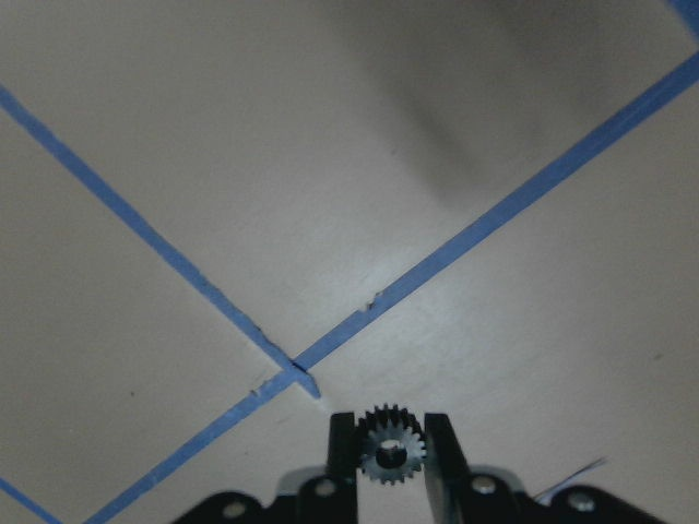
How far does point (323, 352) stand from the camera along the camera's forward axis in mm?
277

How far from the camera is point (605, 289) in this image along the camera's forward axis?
24.2 cm

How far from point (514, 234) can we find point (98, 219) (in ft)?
0.684

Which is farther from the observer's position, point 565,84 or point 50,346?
point 50,346

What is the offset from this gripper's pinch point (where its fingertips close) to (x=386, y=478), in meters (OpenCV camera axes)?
(-0.001, 0.011, 0.000)

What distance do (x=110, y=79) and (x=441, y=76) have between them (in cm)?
15.0

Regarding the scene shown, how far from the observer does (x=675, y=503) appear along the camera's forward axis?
11.32 inches

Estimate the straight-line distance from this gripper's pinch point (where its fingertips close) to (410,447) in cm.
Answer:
0.7

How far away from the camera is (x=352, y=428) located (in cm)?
14.7

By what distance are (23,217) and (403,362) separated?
216mm

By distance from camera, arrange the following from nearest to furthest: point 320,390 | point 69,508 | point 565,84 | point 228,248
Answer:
1. point 565,84
2. point 228,248
3. point 320,390
4. point 69,508

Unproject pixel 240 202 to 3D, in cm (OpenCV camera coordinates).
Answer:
(-5.4, -2.9, 24.8)

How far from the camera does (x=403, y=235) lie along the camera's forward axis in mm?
244

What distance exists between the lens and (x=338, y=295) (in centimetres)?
26.2

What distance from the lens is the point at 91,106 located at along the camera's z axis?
0.784 feet

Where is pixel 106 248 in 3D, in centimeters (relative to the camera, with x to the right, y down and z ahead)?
(-13.0, -0.7, 26.9)

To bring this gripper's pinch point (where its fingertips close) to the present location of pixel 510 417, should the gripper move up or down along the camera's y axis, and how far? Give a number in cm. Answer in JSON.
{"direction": "down", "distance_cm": 2.8}

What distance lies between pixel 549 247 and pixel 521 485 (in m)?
0.150

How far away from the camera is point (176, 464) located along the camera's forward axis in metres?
0.326

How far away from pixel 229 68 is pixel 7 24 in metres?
0.105

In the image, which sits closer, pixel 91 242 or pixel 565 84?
pixel 565 84

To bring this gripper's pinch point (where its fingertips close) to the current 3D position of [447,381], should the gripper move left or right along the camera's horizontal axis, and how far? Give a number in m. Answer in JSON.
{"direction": "right", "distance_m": 0.040}

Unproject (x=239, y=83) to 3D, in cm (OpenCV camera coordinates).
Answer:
(-5.0, -7.9, 22.6)

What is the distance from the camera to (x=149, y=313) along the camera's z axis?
0.926 ft

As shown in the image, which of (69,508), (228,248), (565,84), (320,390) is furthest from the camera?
(69,508)

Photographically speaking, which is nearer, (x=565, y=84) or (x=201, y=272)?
(x=565, y=84)
